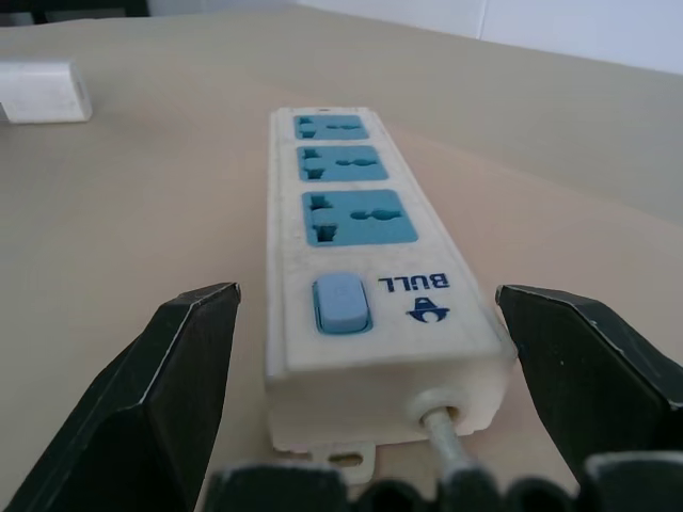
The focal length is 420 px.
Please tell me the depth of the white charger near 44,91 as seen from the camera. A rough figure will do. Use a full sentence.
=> As far as I can tell, the white charger near 44,91 is 11 inches from the camera.
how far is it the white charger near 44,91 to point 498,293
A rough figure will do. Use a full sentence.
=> The distance separating the white charger near 44,91 and point 498,293 is roughly 12 inches.
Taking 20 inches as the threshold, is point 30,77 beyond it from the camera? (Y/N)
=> N
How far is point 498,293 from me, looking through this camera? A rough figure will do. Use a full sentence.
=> Seen from the camera, point 498,293 lies at a depth of 4 inches.
